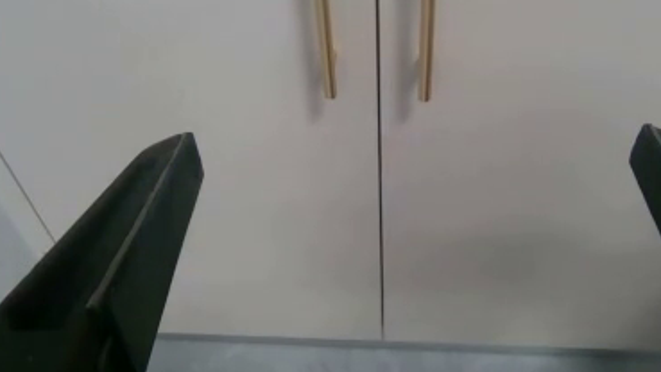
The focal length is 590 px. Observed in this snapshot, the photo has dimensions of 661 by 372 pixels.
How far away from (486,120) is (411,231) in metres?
0.166

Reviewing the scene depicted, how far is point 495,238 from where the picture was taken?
24.94 inches

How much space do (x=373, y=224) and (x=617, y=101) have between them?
271 mm

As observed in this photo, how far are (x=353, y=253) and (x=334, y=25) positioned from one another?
0.290m

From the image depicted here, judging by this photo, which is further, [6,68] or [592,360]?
[592,360]

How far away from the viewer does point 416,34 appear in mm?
460

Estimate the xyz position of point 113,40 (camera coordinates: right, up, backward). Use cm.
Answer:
(-17.7, 12.0, -49.0)

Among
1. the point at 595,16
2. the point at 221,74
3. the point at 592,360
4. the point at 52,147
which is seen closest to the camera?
the point at 595,16

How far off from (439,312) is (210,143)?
0.370 meters

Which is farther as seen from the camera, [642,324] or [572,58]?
[642,324]

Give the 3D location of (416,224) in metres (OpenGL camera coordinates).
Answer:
(0.092, -0.041, -0.624)

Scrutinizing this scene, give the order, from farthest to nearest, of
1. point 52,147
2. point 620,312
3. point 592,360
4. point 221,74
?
point 592,360 > point 620,312 > point 52,147 > point 221,74

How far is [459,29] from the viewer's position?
0.454 metres

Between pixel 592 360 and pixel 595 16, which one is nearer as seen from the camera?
pixel 595 16

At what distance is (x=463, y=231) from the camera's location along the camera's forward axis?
0.629 metres

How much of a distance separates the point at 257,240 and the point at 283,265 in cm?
5.2

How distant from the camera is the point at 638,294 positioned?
69.2cm

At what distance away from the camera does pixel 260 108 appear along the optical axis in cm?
52.7

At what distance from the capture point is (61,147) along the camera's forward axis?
23.13 inches

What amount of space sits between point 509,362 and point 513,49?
0.580 metres

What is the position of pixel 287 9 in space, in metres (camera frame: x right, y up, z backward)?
(-0.033, 0.137, -0.454)

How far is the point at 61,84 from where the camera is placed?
0.529 metres

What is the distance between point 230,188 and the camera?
60.6 centimetres
